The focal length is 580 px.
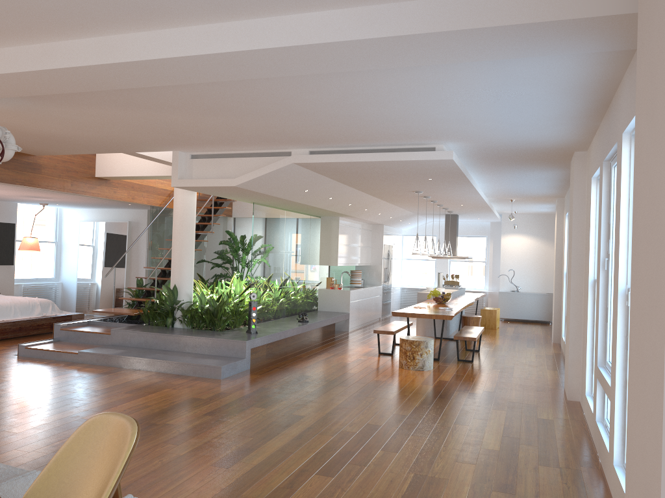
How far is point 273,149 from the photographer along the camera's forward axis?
6740 mm

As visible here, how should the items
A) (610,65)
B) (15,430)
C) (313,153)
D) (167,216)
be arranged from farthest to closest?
(167,216) → (313,153) → (15,430) → (610,65)

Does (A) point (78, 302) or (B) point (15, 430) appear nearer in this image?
(B) point (15, 430)

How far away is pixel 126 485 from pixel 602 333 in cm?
375

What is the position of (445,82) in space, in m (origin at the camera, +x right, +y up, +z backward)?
(0.78, 1.15, -3.98)

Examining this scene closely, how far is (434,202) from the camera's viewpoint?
1027cm

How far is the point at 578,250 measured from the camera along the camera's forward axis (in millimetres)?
6244

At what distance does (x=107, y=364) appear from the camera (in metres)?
7.23

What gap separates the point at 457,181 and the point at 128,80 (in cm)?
485

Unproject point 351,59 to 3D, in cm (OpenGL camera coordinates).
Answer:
(11, 110, -334)

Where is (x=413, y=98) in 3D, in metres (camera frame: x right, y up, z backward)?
(0.62, 1.15, -4.41)

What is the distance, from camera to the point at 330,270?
1229 centimetres

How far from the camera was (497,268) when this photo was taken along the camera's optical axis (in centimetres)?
1527

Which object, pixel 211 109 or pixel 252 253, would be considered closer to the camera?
pixel 211 109

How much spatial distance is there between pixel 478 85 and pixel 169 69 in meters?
2.09

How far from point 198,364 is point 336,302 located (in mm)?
4947

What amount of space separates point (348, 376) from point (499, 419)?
219 cm

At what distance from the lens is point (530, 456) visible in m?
4.40

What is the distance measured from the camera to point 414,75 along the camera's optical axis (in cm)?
385

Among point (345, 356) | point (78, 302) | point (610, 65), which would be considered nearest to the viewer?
point (610, 65)

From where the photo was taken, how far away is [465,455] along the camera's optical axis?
437 centimetres

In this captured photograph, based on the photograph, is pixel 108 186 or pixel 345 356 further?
pixel 108 186

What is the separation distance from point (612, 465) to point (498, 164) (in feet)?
14.2
